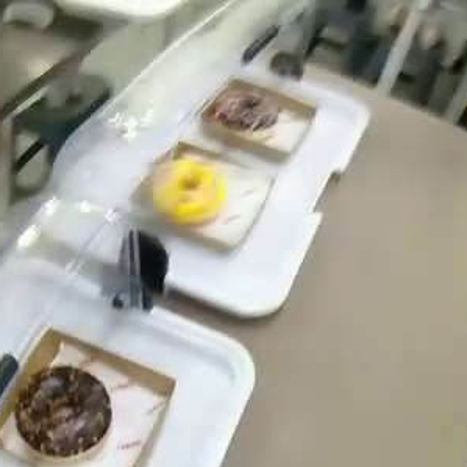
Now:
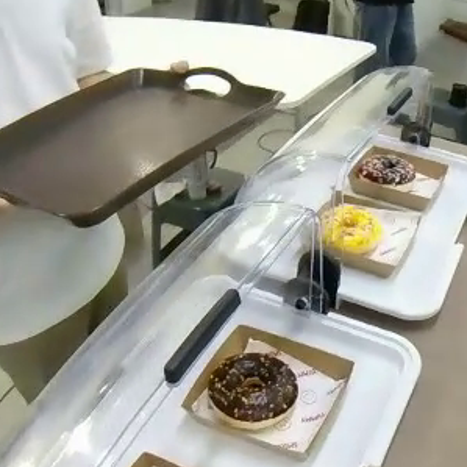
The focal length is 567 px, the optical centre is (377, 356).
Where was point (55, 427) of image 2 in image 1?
out of view
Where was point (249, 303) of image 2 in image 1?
[62, 298]
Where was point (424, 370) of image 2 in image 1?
[258, 382]
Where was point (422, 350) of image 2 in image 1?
[258, 356]
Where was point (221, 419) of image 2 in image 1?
[29, 452]
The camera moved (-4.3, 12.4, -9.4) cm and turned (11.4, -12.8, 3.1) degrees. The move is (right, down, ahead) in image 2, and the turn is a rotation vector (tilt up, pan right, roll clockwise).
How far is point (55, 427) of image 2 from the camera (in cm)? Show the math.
Same point in image 1: out of view, so can't triangulate
Estimated depth ~ 34.5 cm
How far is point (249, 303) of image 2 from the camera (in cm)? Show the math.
Same point in image 1: (62, 298)
Lens distortion: too large to triangulate
Estimated depth ~ 67.1 cm
